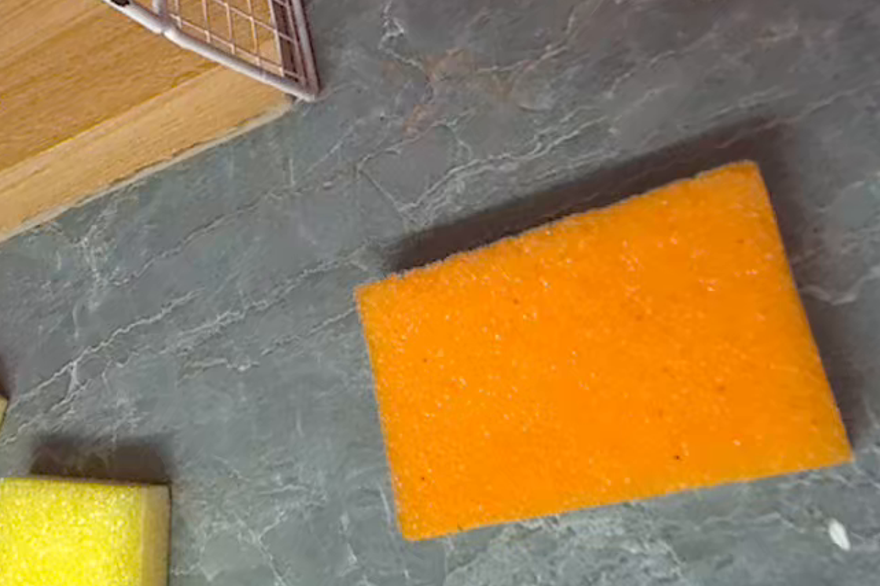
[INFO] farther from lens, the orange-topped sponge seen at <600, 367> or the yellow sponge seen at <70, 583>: The yellow sponge
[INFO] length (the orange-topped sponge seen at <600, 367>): 11.2 centimeters
